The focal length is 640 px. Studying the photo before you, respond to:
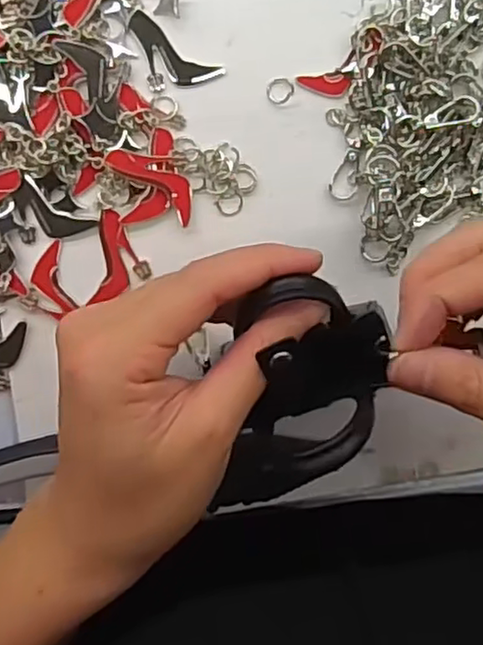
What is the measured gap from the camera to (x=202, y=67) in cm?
28.1

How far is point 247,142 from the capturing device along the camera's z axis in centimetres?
29.1

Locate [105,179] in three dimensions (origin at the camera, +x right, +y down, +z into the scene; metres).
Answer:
(-0.062, -0.066, 0.288)

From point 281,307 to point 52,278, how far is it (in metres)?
0.13

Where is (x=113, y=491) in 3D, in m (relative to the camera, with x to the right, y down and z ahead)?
(-0.040, 0.051, 0.215)

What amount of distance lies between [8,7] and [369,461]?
0.890ft

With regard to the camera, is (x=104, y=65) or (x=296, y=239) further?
(x=296, y=239)

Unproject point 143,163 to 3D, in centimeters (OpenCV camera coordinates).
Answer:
(-4.4, -7.3, 28.5)

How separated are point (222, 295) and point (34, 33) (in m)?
0.16

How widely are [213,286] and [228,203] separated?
10.3cm

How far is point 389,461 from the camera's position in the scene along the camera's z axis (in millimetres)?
331

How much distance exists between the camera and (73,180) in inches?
11.28

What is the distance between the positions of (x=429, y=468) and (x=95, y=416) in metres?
0.19

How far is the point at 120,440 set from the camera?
0.675ft

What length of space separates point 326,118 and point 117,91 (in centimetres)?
9.7

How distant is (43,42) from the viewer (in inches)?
10.51

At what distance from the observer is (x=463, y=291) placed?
0.659 feet

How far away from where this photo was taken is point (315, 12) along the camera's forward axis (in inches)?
11.02

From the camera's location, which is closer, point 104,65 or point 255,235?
point 104,65

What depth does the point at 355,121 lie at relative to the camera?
289 millimetres
